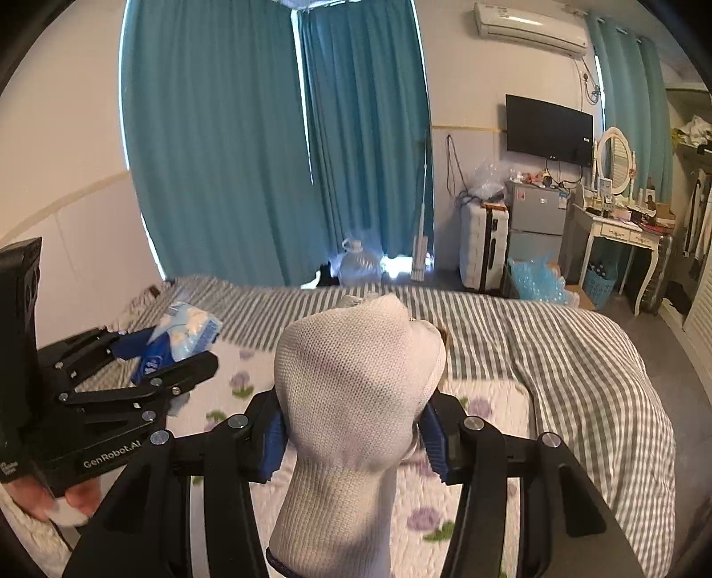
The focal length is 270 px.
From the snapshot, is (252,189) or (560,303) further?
(252,189)

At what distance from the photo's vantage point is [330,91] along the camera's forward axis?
163.3 centimetres

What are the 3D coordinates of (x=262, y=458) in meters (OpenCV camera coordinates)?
(-0.026, 0.044, 0.064)

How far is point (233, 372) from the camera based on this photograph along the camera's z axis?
503mm

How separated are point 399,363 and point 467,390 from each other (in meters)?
0.376

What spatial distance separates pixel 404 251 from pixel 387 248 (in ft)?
0.441

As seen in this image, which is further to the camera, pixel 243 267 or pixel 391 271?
pixel 391 271

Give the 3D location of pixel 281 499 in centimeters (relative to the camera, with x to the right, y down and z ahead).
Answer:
(-10.4, 27.9, 29.9)

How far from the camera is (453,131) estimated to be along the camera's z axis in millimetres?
1537

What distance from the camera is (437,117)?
152.1 centimetres

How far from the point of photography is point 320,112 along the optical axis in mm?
1708

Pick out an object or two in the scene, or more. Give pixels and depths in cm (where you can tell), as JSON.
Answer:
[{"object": "dressing table", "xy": [623, 235]}, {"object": "small fridge", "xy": [536, 222], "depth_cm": 133.4}, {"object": "white mesh sock", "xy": [352, 391]}, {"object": "grey checked cover", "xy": [556, 356], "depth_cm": 41.0}, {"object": "white suitcase", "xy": [483, 244], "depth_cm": 151.7}, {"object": "white floral quilt", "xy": [482, 411]}]

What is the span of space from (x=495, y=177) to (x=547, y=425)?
1600mm

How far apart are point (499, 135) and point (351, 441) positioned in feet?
6.604

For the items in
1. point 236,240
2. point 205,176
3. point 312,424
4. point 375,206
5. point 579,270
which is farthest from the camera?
point 375,206

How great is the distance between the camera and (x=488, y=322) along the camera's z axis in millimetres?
535

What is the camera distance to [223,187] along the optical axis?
1132mm

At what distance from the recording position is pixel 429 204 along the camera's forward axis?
1.887 metres
